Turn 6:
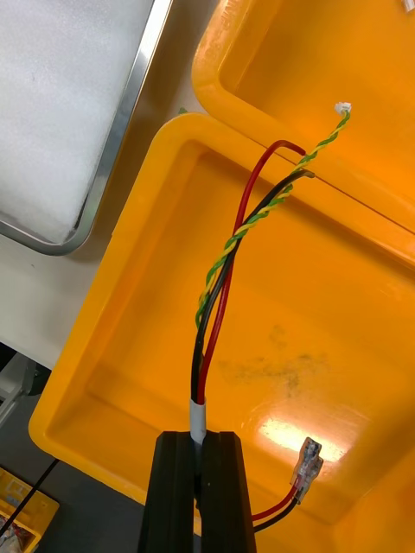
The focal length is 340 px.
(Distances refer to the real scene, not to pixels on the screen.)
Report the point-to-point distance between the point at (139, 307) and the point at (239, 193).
The distance is about 13.3cm.
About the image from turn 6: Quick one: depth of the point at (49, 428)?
Close to 29.2cm.
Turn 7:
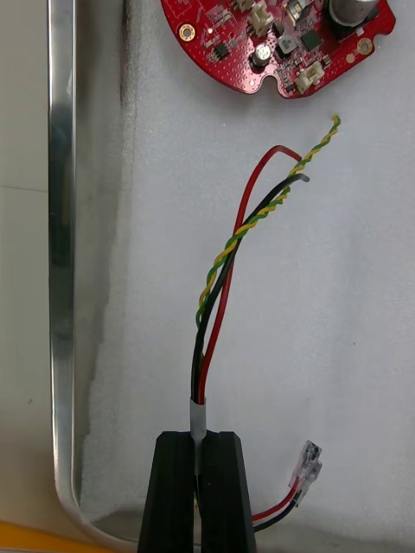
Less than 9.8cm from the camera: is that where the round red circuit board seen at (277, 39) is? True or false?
false
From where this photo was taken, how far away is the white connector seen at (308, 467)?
The camera is 16.9cm from the white connector seen at (308, 467).
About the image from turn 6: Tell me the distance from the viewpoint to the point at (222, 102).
I'd say 18.7cm.
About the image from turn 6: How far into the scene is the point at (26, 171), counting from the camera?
27.8cm from the camera.
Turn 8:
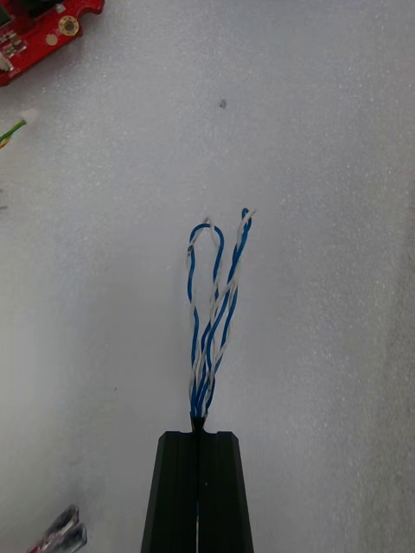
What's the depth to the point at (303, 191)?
Around 11.9cm.
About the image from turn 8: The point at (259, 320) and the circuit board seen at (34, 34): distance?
Estimated: 12.1cm.
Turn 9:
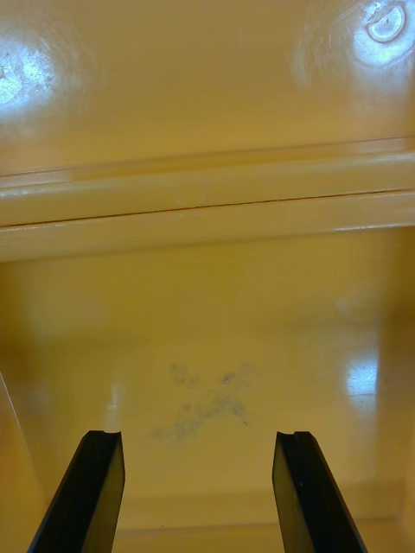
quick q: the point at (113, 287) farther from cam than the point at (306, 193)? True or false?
true
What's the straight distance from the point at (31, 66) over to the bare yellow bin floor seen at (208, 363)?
Roughly 20.5cm.
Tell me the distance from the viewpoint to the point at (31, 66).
About 17.7cm.
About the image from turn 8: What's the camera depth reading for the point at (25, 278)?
About 12.5cm from the camera.
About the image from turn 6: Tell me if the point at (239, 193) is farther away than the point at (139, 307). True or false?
false
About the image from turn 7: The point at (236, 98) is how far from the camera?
Around 14.5cm.
